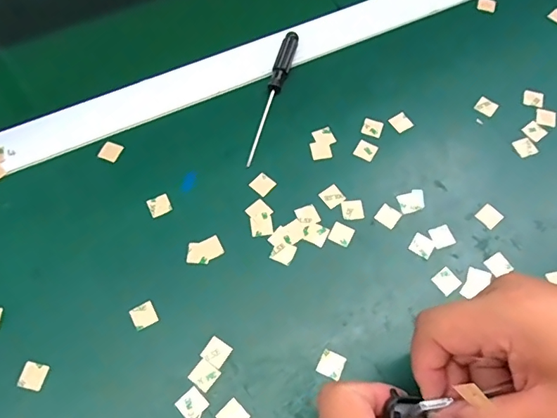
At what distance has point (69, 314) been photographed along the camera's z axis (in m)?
0.32

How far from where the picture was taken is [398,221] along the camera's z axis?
34.7 centimetres

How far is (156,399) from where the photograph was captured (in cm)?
29.2

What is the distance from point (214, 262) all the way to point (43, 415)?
5.52 inches

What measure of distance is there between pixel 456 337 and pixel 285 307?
12.3 cm

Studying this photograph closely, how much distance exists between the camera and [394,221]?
346 millimetres

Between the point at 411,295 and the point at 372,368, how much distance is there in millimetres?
58

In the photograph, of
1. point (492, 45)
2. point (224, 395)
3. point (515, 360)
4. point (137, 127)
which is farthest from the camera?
point (492, 45)

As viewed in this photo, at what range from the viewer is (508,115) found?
392 millimetres

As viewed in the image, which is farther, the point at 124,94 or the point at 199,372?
the point at 124,94

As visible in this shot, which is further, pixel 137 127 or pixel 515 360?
pixel 137 127

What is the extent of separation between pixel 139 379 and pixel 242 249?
108mm

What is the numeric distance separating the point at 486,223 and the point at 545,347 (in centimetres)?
15.1

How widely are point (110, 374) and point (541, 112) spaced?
387mm

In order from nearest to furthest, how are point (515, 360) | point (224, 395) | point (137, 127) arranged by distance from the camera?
point (515, 360) < point (224, 395) < point (137, 127)

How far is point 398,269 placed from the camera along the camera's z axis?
33.3 centimetres

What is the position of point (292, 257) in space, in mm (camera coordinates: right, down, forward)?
(10, 34, 334)

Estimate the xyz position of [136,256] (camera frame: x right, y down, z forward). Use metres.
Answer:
(-0.101, 0.034, 0.334)

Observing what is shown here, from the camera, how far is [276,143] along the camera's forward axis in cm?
37.4

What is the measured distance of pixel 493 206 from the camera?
0.35 m

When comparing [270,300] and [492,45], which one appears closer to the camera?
[270,300]

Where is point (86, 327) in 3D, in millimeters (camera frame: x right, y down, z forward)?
(-128, 79, 313)

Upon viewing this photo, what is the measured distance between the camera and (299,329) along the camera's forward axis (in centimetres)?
31.3
